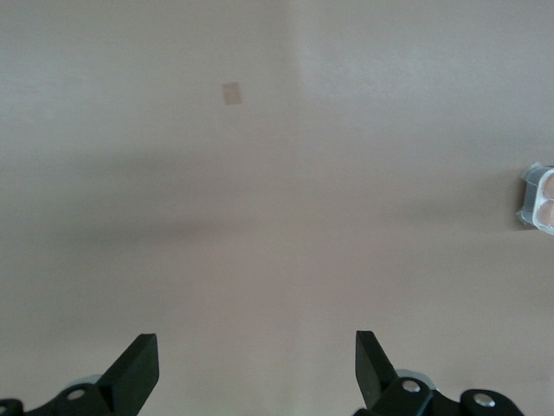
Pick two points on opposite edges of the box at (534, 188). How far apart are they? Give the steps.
Real size ≈ 10.7 cm
Endpoints: (534, 163), (534, 228)
Size in the image = 228 − 163 = 65 px
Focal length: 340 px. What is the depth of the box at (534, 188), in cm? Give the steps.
Depth = focal length × real size / size in the image = 340 × 10.7 / 65 = 56.0 cm
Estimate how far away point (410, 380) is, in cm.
10.4
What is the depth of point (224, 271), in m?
0.570
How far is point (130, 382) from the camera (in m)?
0.123
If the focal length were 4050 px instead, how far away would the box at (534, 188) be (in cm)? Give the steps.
Depth = focal length × real size / size in the image = 4050 × 10.7 / 65 = 666.7 cm
